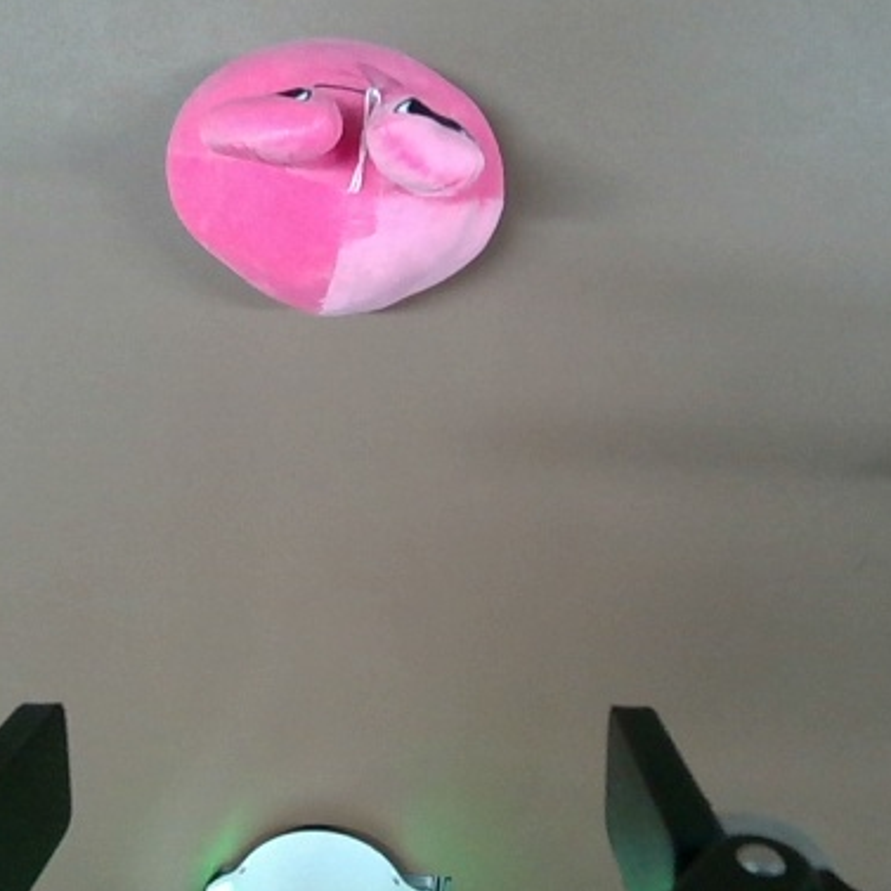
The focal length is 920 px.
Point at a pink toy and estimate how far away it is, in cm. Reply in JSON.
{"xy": [334, 171], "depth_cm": 43.0}
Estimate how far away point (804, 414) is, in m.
0.606
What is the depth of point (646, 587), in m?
0.645
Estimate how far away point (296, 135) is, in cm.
38.8
